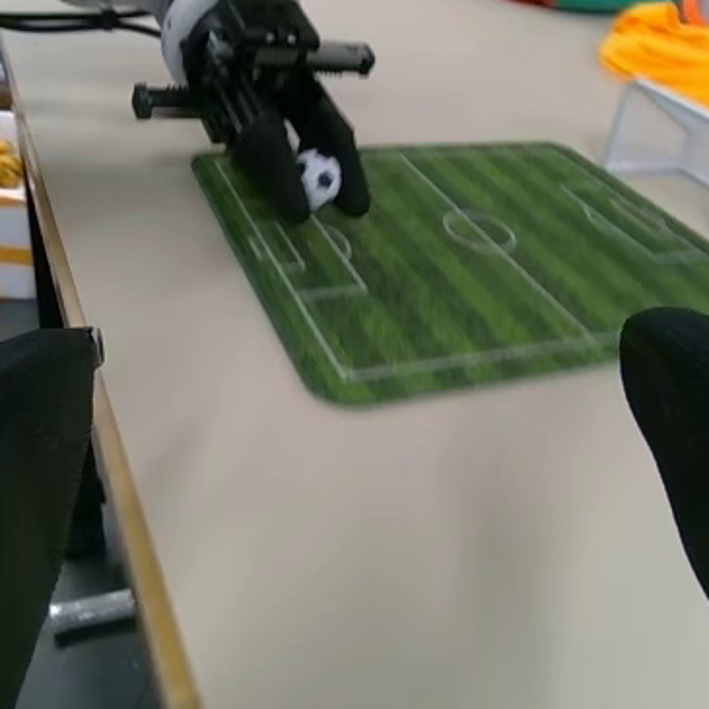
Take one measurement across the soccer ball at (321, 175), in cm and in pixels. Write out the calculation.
Actual size ≈ 2.2 cm
Edges: (314, 150), (329, 200)
Apparent size = √((329 − 314)² + (200 − 150)²) = 52 px
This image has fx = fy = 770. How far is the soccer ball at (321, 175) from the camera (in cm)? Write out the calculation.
Depth = focal length × actual size ÷ apparent size = 770 × 2.2 ÷ 52 = 32.6 cm
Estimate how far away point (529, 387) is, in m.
0.270
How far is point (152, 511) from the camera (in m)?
0.205
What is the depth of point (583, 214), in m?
0.400
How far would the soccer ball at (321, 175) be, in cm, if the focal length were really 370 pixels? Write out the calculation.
Depth = focal length × actual size ÷ apparent size = 370 × 2.2 ÷ 52 = 15.7 cm
